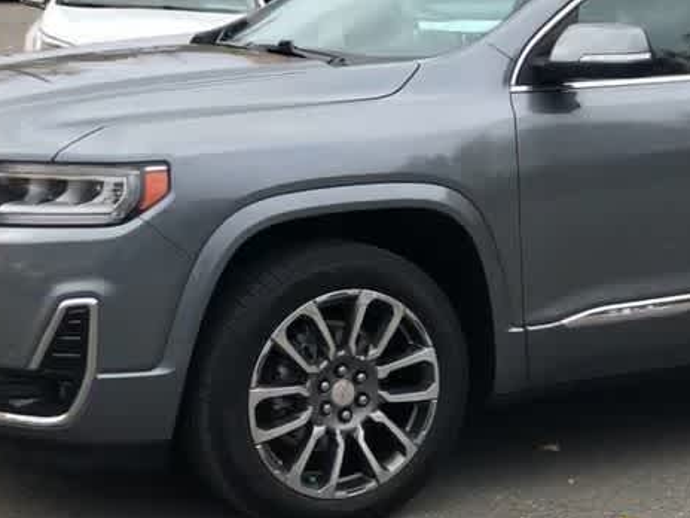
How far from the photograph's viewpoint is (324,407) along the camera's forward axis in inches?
216

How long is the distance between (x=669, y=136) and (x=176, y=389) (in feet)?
5.56

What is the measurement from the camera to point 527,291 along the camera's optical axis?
5.71 m

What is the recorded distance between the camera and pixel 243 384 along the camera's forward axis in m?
5.33

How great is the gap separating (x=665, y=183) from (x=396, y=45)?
3.03 feet

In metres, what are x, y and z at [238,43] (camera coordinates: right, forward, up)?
(-0.35, 6.68, 0.71)

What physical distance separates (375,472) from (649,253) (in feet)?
3.52

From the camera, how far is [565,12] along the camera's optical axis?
231 inches

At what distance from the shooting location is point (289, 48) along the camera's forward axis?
638cm

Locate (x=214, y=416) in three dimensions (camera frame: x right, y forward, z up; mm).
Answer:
(-340, 5317, -413)

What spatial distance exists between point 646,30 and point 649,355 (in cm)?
98

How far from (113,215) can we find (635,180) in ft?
5.20

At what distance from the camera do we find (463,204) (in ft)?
18.2

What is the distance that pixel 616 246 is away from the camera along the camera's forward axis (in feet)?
19.1

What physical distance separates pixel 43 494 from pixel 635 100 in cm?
207

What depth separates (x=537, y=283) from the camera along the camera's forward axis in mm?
5720

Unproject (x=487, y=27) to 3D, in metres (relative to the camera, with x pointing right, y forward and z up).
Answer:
(0.42, 5.88, 0.68)

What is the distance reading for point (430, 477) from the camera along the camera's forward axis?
5709mm
